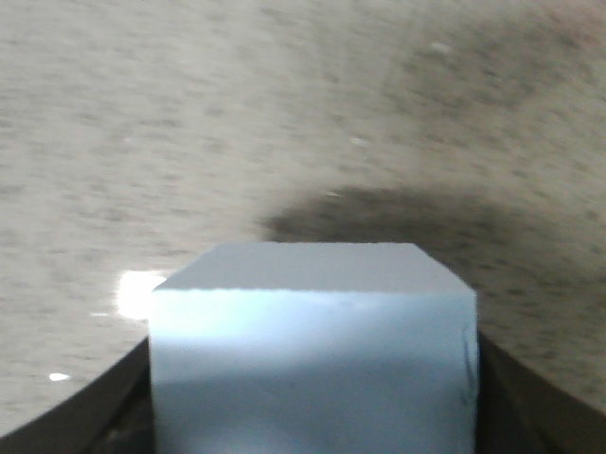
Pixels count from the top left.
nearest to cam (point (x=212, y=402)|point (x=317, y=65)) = point (x=212, y=402)
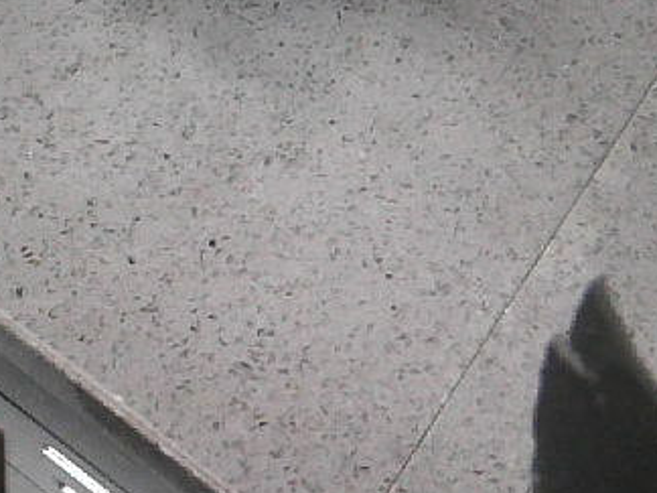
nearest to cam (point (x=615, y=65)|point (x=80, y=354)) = point (x=80, y=354)
